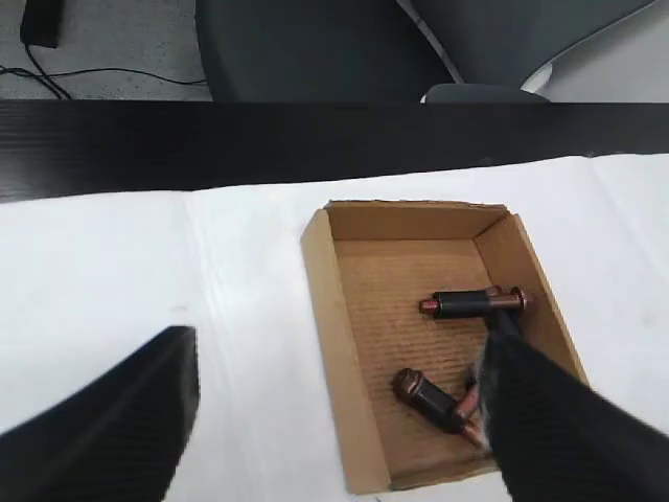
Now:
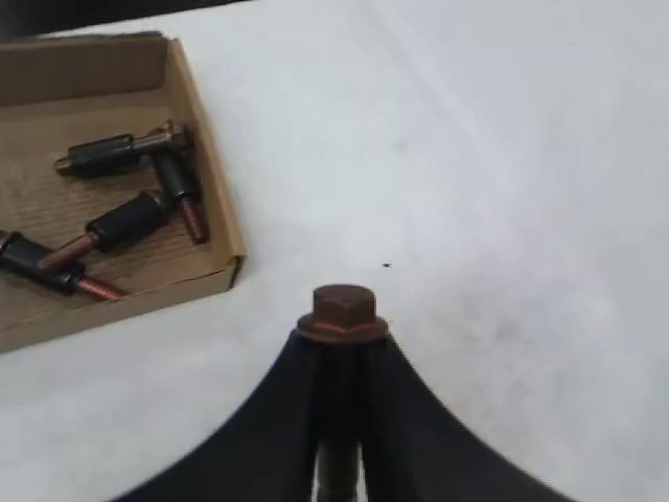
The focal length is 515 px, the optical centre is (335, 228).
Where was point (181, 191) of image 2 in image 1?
hidden
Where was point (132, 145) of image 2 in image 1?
[488, 301]
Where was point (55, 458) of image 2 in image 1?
out of view
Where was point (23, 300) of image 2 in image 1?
[414, 431]
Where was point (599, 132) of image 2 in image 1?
out of view
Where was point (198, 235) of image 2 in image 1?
hidden
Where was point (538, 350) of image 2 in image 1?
out of view
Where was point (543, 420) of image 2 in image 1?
out of view
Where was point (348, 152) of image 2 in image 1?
[608, 318]
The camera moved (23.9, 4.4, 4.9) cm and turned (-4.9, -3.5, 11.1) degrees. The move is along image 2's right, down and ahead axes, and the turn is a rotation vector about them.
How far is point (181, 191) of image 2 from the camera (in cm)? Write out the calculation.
Match in image 1: hidden, so can't triangulate
Depth ≈ 29.1 cm
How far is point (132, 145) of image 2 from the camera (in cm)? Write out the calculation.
Match in image 1: (488, 301)
Lens distortion: small
Without the rotation = (488, 301) rotated by (4.9, 3.5, -11.1) degrees = (529, 224)
Disparity in x = 529 − 132 = 397 px
Pixels from centre = 529 − 335 = 194 px
Depth = (focal length × move right − pixels from centre × move ahead) ÷ disparity = (515 × 23.9 − 194 × 4.9) ÷ 397 = (12308.5 − 950.6) ÷ 397 = 11357.9 ÷ 397 = 28.6 cm
